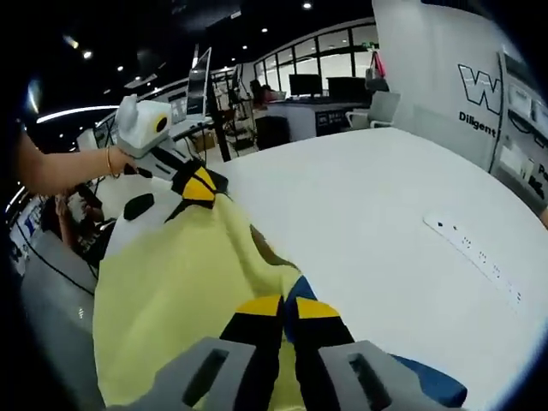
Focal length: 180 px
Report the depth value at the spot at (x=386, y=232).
22.5 centimeters.
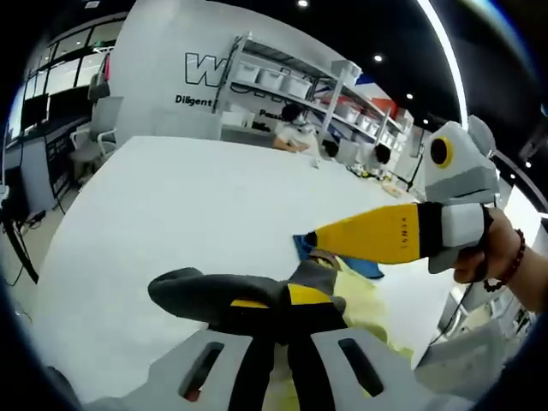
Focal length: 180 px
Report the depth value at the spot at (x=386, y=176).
159.2 centimeters.
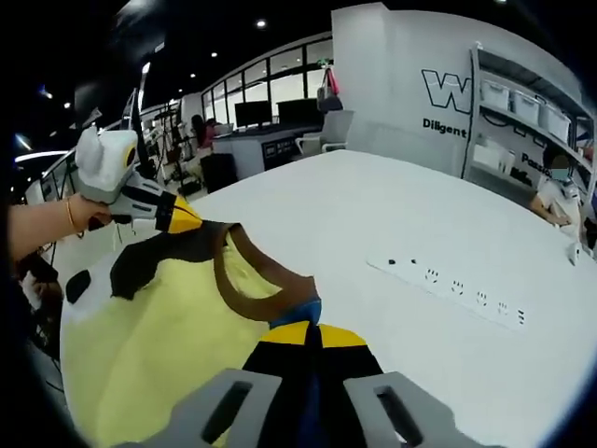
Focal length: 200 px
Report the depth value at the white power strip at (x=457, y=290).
19.3 centimeters.
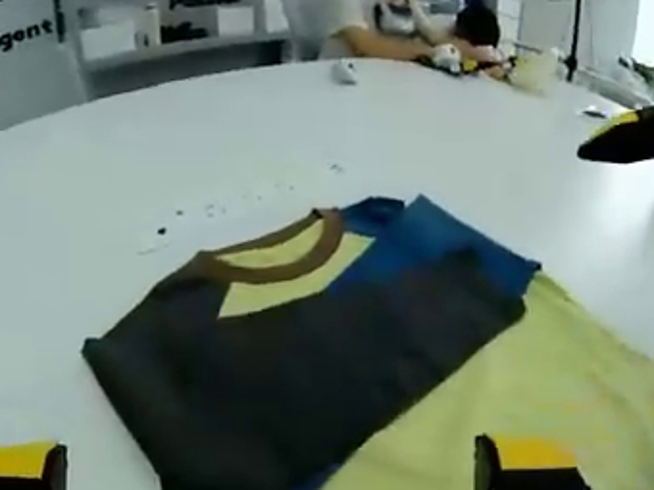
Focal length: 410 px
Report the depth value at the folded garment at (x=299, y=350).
25.4 centimeters.
